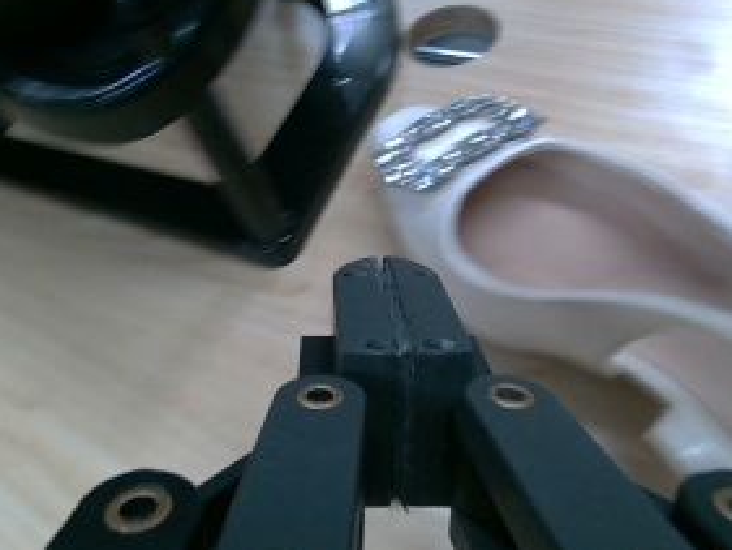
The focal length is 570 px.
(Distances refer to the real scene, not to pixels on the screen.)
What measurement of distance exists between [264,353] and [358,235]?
6.4cm

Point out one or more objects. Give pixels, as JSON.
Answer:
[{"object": "buckle", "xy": [454, 142]}]

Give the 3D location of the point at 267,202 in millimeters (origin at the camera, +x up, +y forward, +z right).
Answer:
(29, 221, -39)

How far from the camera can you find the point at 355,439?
6.5 centimetres

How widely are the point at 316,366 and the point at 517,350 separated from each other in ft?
0.411

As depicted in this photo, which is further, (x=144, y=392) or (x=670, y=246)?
(x=144, y=392)

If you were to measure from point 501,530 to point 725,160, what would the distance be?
0.218 metres

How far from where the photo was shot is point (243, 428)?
211mm

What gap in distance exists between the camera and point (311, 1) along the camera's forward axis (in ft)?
1.109

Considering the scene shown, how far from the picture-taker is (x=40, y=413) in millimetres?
231

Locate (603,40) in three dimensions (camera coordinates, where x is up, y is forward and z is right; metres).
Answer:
(0.113, 0.277, 0.113)

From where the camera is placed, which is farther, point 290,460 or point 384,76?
point 384,76

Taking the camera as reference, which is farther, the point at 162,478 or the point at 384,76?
the point at 384,76

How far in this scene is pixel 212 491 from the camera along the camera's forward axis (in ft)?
0.210

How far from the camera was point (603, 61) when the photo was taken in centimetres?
27.0

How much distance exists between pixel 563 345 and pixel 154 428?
154 millimetres

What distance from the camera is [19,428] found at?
0.229m

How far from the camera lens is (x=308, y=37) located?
325 mm
